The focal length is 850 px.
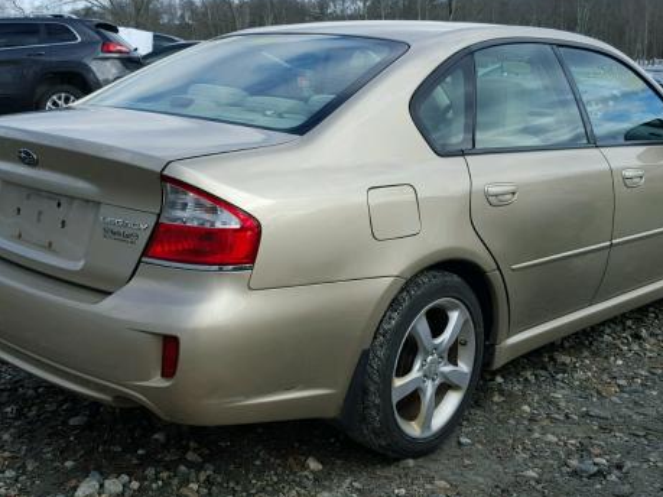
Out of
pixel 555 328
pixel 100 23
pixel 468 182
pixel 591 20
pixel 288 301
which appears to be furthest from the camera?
pixel 591 20

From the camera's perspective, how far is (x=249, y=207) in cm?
238

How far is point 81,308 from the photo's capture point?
2.49 m

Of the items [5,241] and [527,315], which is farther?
[527,315]

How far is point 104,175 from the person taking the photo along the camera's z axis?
2.48m

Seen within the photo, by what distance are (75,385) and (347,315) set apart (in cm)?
84

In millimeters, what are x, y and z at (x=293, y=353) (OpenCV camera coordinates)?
(-110, 309, 2509)

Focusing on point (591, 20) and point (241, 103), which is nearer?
point (241, 103)

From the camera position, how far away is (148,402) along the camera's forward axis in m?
2.44

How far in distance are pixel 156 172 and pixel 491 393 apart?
1.89 meters

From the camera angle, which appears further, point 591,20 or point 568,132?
point 591,20

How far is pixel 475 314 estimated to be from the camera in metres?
3.08

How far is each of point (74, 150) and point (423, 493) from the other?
1.56 m

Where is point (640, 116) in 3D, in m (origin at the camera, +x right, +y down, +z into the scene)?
(1.50, -0.64, 4.03)

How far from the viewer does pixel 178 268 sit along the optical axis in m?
2.38

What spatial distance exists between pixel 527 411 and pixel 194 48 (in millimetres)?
2094

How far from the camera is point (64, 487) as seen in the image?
9.11ft

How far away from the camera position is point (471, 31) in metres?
3.34

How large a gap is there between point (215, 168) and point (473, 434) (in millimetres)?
1527

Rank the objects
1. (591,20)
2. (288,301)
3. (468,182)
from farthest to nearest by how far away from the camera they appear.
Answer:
1. (591,20)
2. (468,182)
3. (288,301)

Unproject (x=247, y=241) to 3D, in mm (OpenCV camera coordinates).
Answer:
(-233, -18, 2376)

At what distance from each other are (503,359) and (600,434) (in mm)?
471

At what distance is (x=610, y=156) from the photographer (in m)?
3.67
